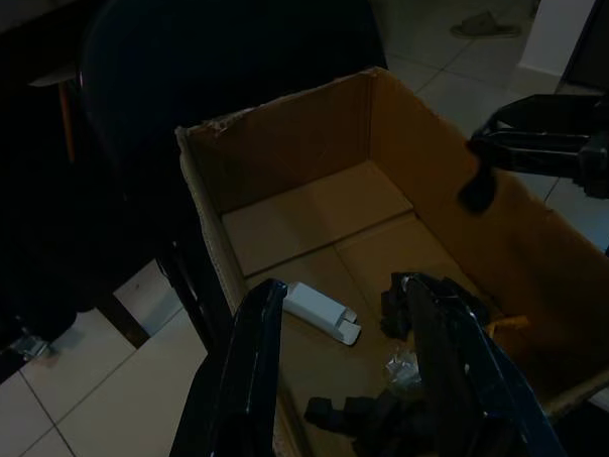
Comparing the surface at column 313, row 162 and the surface at column 456, row 371, the more distant object is the surface at column 313, row 162.
The straight-line distance between the surface at column 86, row 78 and the surface at column 13, row 355 is 79.8 centimeters.
In this image, the depth of the surface at column 95, row 44 is roughly 46.5 centimeters.
